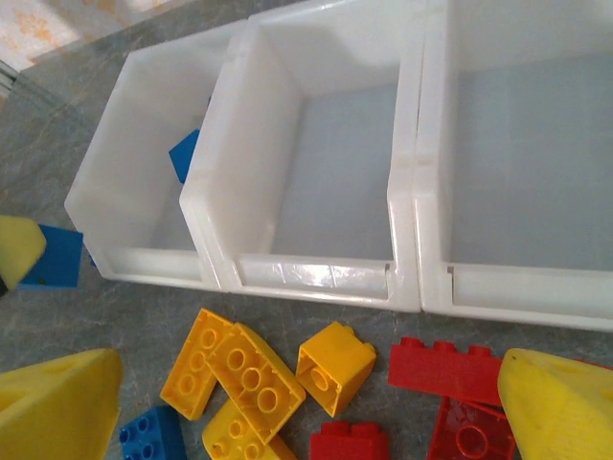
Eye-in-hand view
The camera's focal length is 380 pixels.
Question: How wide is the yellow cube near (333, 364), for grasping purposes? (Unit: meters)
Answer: 0.043 m.

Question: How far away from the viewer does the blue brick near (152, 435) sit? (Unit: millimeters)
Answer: 232 mm.

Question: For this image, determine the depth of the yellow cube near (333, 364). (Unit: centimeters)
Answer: 19.5 cm.

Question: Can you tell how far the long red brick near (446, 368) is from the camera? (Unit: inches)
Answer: 6.7 in.

